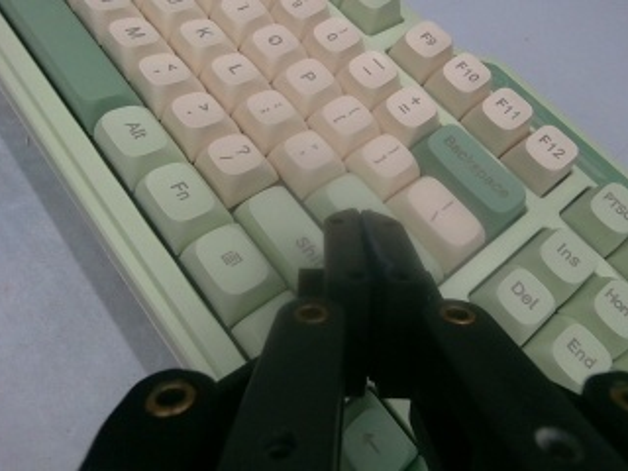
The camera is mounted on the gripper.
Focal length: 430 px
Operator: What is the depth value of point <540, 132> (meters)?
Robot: 0.134 meters
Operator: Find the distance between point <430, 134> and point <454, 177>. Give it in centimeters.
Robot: 1.9 centimeters
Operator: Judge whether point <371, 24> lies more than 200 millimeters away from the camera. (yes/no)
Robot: no
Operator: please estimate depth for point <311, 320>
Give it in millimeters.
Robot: 71 millimeters
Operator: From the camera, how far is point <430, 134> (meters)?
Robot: 0.137 meters
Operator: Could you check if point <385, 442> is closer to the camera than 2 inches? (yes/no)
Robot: no
